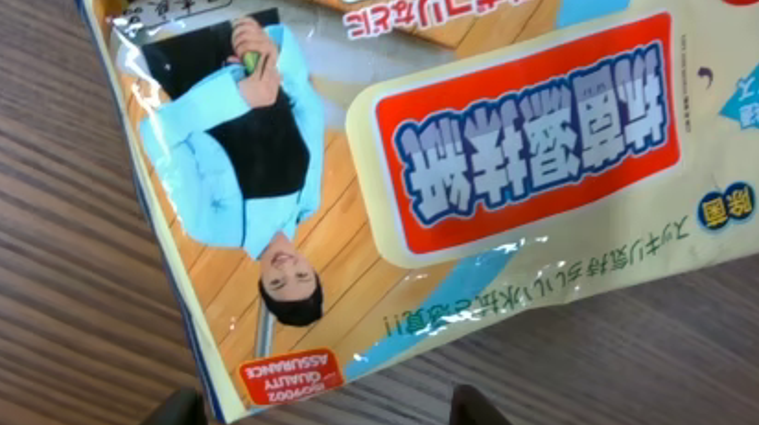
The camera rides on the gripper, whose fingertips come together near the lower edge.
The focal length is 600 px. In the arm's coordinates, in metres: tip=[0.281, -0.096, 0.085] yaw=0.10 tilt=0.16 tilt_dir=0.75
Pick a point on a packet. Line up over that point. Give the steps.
Packet: at (531, 94)
Going straight down, the gripper lands at: (295, 251)
Gap right in the image ≈ 0.059 m
Gap up in the image ≈ 0.039 m
Image right, in the arm's axes = (cos(yaw), sin(yaw)) = (cos(0.10), sin(0.10)) = (0.995, 0.100)
Image up, in the arm's axes = (-sin(yaw), cos(yaw)) = (-0.100, 0.995)
Move = gap right × image right + gap up × image up = 0.059 × (0.995, 0.100) + 0.039 × (-0.100, 0.995) = (0.055, 0.045) m
Target = tip + move = (0.281, -0.096) + (0.055, 0.045) = (0.336, -0.051) m
Length of the move = √(0.055² + 0.045²) = 0.071 m
Lined up before moving (within 0.02 m)? 0.071 ≥ 0.02, so no
